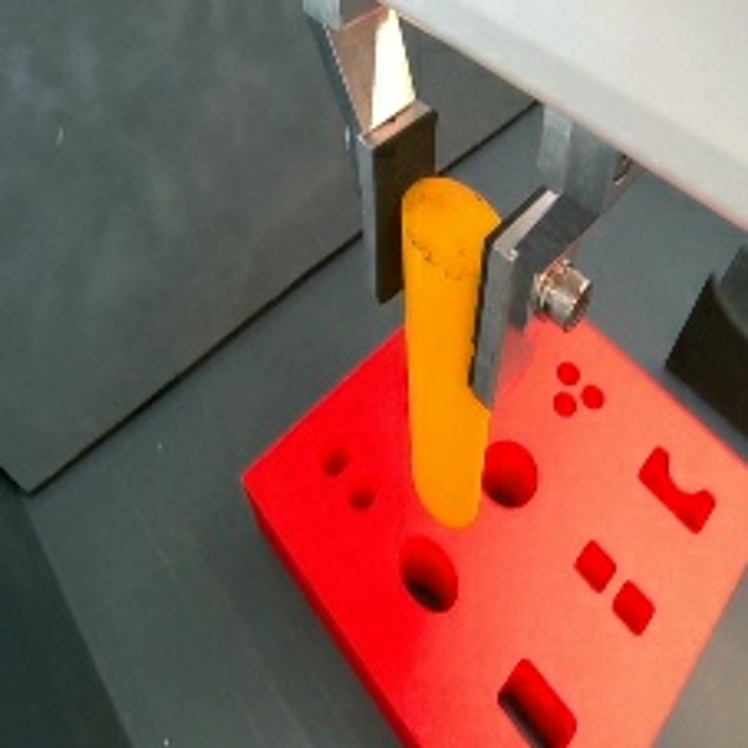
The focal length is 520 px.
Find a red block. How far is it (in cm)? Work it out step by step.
Position in the image: (532, 657)
Edges: (377, 701), (675, 403)
Size in pixels = √((675 − 377)² + (701 − 403)²) = 421 px
Real size ≈ 23.1 cm
Distance from the camera = focal length × real size / size in pixels = 520 × 23.1 / 421 = 28.5 cm
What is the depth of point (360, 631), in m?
0.267
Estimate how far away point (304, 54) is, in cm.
41.7
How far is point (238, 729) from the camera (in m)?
0.289
